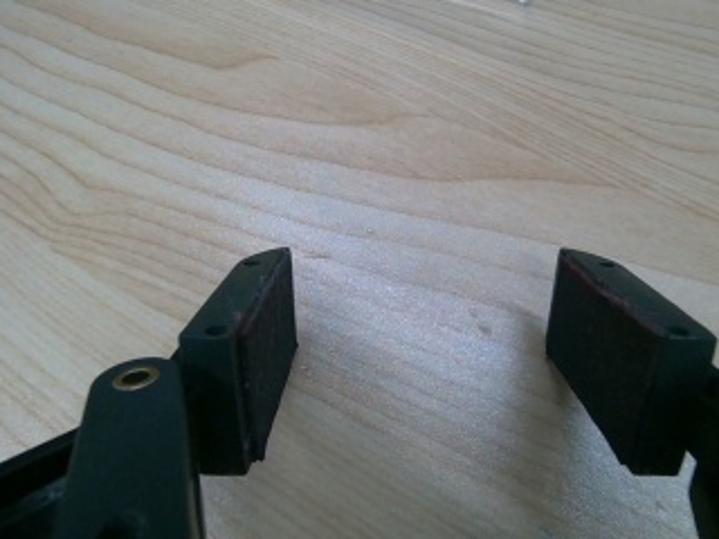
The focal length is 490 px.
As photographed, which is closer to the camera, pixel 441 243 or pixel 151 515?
pixel 151 515

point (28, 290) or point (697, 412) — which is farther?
point (28, 290)

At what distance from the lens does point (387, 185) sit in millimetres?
132

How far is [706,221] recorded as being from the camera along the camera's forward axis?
0.122 metres

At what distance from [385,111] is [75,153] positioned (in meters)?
0.089

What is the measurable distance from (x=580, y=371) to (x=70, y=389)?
10.5cm

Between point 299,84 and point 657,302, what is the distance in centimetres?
11.9

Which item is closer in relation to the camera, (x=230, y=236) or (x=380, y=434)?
(x=380, y=434)

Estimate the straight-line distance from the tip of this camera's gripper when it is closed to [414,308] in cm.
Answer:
0.4

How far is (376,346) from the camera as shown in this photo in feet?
0.362

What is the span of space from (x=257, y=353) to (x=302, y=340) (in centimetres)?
3.9

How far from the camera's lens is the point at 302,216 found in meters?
0.128

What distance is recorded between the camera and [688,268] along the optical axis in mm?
116

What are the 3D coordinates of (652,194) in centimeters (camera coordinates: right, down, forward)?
(7.9, -2.0, 12.7)

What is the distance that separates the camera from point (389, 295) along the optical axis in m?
0.116

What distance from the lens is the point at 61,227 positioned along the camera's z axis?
0.130 m

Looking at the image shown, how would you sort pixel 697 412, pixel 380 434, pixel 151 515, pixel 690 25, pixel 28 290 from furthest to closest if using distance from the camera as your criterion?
1. pixel 690 25
2. pixel 28 290
3. pixel 380 434
4. pixel 697 412
5. pixel 151 515

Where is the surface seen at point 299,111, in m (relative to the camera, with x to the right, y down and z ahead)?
(-0.017, -0.047, 0.146)

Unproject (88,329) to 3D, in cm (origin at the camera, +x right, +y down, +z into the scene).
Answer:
(-6.3, 1.4, 11.6)

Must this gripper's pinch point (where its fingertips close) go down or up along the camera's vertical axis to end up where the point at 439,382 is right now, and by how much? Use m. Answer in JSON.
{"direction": "down", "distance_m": 0.018}

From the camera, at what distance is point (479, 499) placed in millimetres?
94

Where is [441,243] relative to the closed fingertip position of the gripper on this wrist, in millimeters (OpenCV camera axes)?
(6, -13, 11)

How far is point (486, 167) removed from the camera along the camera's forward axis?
0.133m

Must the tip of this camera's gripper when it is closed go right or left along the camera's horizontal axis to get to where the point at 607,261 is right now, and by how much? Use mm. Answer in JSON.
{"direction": "right", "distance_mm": 31}

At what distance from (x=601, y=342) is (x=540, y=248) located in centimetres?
4.7

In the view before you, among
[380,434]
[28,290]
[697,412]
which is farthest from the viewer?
[28,290]

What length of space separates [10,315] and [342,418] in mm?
83
